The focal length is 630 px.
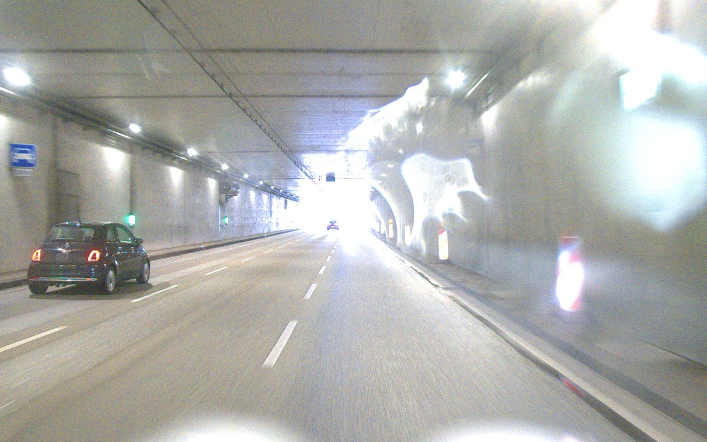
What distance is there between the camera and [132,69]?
1550 centimetres

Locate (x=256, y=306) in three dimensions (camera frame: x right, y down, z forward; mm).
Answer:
(-1803, 1519, 11742)

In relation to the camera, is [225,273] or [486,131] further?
[225,273]

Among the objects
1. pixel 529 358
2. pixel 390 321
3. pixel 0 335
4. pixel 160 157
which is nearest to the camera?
pixel 529 358

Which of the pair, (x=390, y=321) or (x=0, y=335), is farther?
(x=390, y=321)

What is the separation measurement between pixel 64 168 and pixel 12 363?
14.3 m

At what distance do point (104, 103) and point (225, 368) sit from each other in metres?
15.3

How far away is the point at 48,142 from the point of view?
18.9 m

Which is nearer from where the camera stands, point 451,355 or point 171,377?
point 171,377

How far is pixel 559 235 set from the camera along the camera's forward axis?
10818mm

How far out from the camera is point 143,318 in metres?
10.3

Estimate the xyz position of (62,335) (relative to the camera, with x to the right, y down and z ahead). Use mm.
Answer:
(-3999, 1496, 8723)

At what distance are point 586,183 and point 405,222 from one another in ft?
104

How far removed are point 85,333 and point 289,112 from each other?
46.2 ft

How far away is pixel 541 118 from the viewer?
11651 mm

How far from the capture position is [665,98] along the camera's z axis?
6030mm

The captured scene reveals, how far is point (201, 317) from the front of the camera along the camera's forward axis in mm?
10319

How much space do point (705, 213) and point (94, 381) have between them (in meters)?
6.31

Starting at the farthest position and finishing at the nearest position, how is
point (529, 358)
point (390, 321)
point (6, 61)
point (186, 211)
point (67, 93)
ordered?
point (186, 211), point (67, 93), point (6, 61), point (390, 321), point (529, 358)

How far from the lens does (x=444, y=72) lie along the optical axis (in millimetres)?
16074

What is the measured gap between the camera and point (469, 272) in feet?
57.9

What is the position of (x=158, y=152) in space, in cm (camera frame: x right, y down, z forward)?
(-875, -295, 2839)

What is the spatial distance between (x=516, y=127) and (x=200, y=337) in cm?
830
